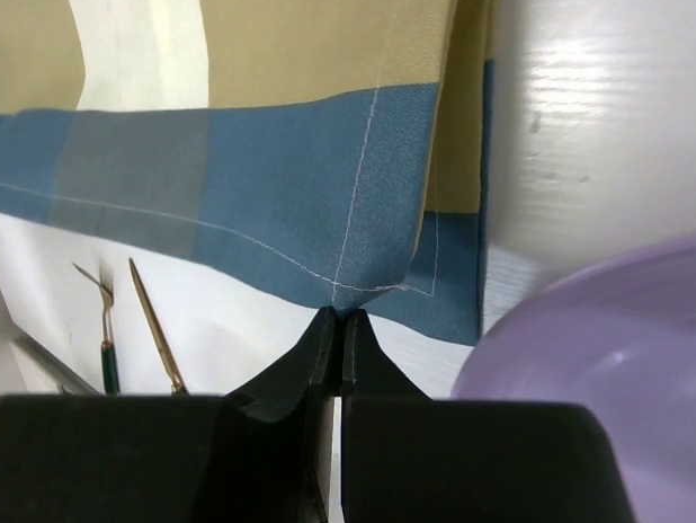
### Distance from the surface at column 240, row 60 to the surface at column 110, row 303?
My estimate is 305 millimeters.

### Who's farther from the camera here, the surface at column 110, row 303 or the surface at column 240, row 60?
The farther one is the surface at column 110, row 303.

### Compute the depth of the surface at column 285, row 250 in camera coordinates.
The depth is 192 millimeters.

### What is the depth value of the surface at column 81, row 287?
Depth: 459 millimeters.

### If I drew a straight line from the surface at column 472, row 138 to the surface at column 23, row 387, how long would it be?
Somewhere around 926 millimeters.

